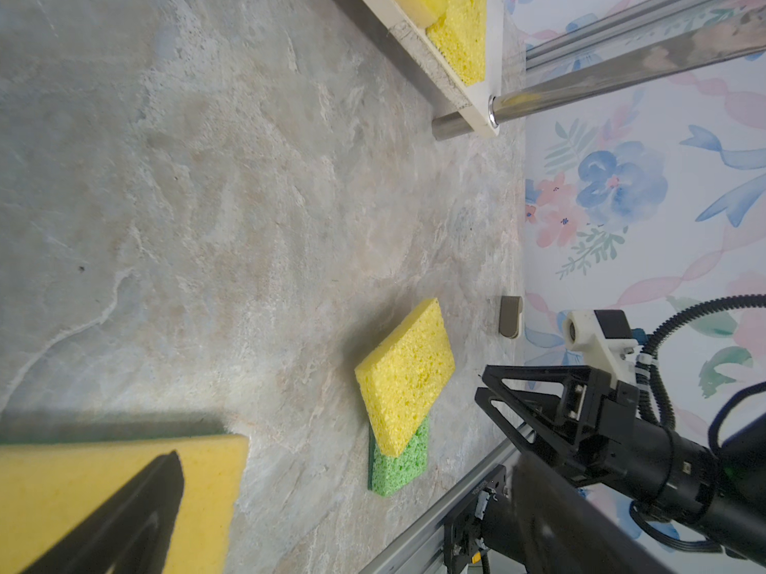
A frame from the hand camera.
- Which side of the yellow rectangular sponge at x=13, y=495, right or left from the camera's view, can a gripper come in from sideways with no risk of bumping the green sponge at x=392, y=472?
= left
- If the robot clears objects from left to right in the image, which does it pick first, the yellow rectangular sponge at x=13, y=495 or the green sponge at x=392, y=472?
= the yellow rectangular sponge
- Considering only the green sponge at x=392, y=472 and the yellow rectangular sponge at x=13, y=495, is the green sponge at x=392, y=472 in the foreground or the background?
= the background
